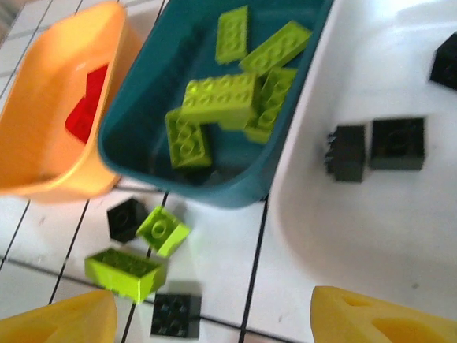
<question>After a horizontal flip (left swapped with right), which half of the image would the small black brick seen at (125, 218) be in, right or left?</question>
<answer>Right.</answer>
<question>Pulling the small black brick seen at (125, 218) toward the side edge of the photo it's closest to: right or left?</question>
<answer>Left.</answer>
